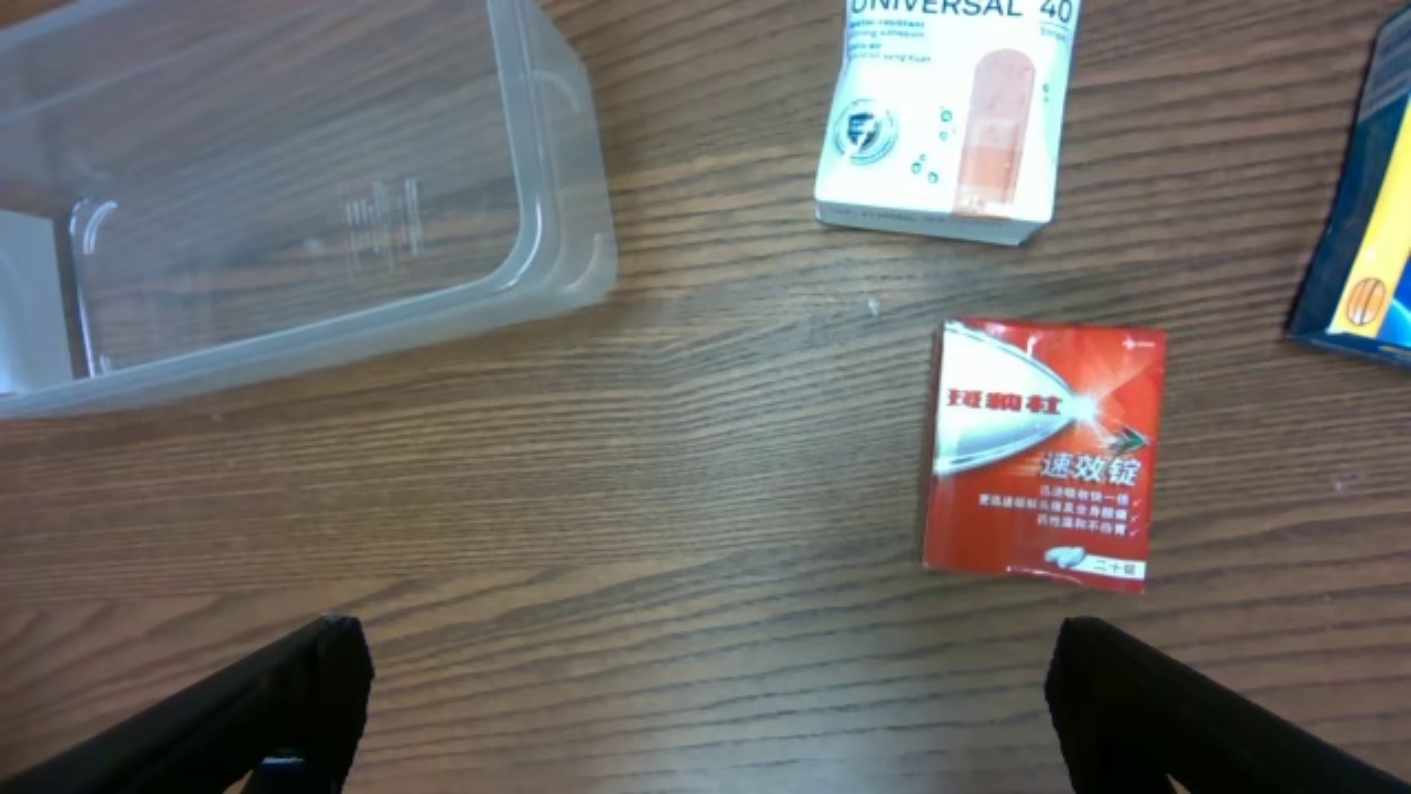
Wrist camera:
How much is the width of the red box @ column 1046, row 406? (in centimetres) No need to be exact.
7

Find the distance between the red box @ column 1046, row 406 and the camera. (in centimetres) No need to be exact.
24

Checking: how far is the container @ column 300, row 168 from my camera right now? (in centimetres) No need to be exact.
34

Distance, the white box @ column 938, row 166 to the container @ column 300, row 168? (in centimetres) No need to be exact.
29

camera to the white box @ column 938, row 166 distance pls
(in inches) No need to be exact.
9

